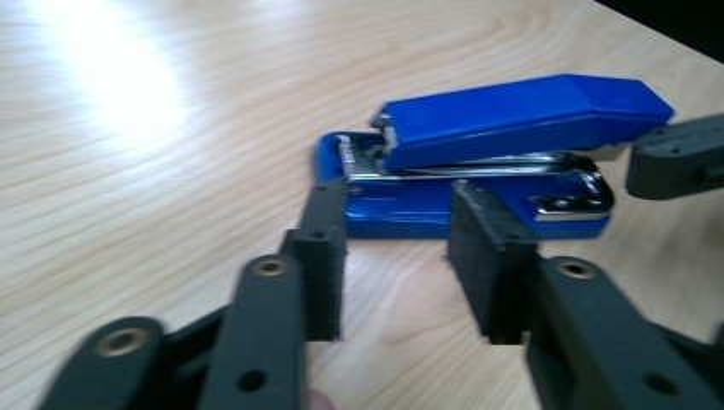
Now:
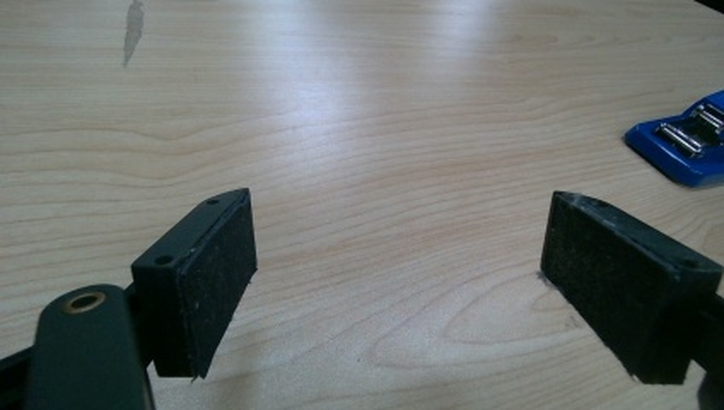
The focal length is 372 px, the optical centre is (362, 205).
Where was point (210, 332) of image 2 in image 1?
on the gripper
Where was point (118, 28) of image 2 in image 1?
out of view
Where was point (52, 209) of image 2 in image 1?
out of view
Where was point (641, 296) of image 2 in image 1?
on the gripper
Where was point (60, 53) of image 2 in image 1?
out of view
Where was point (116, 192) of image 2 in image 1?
out of view
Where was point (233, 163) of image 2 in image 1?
out of view
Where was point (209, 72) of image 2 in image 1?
out of view
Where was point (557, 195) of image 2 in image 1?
on the gripper
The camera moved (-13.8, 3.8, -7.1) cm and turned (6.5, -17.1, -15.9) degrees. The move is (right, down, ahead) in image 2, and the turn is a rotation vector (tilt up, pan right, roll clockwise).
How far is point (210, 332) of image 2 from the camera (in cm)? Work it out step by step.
Same point in image 1: it moves with the camera, so can't triangulate
Depth ~ 7.3 cm
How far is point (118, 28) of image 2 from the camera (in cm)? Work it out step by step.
Same point in image 1: out of view, so can't triangulate
Depth ~ 22.2 cm
